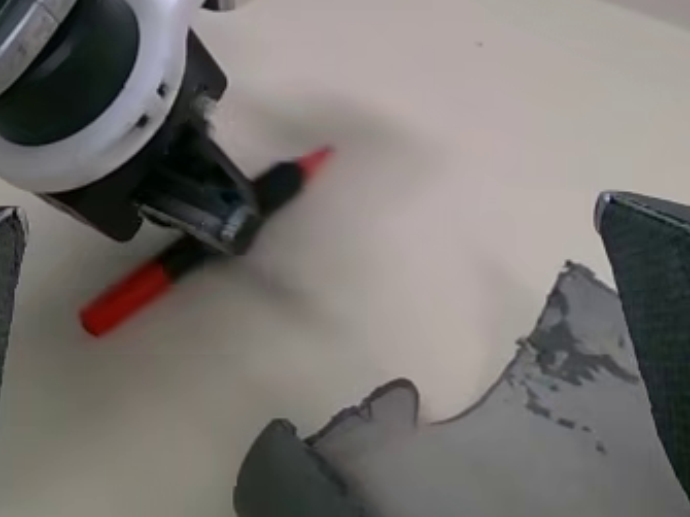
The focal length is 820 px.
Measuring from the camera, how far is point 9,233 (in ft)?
0.30

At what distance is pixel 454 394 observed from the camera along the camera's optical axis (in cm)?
24.5

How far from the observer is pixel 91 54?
179mm

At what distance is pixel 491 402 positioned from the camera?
243mm

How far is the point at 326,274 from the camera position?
0.28 m

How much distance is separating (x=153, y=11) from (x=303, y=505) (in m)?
0.12

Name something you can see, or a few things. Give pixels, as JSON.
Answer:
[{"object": "red marker", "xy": [190, 246]}]

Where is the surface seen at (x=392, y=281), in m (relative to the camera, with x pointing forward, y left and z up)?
(0.284, -0.015, -0.007)

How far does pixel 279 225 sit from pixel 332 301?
1.77 inches

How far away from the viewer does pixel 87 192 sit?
21.6cm

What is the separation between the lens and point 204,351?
253 mm

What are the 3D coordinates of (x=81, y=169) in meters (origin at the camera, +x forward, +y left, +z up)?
(0.197, 0.066, 0.022)

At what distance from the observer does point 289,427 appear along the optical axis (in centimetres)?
18.8

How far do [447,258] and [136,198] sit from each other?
4.60 inches

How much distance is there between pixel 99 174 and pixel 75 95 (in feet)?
0.08
